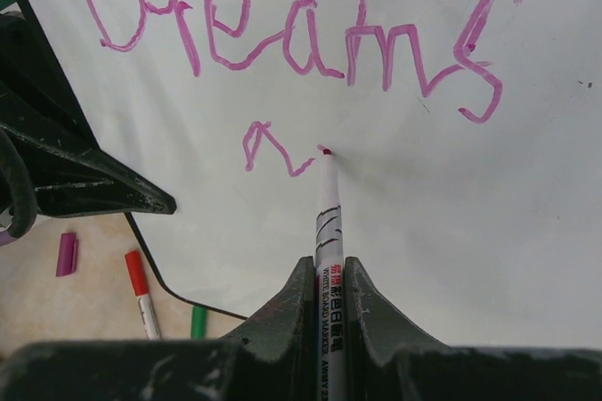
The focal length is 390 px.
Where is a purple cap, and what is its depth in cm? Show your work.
Position in the image: (69, 243)
Edge pixels: (65, 274), (69, 233)
Apparent span = √((69 − 65)² + (274 − 233)²) = 41 px
Actual span ≈ 4.0 cm
Depth = focal length × actual span ÷ apparent span = 390 × 4.0 ÷ 41 = 38.0 cm
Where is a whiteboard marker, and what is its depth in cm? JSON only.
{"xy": [329, 249], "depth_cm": 13.3}
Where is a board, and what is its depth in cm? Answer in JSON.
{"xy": [509, 110], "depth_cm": 14.0}
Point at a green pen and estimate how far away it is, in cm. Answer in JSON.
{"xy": [198, 310], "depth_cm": 35.2}
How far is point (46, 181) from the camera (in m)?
0.220
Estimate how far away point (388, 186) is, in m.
0.183
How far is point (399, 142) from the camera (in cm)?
16.2
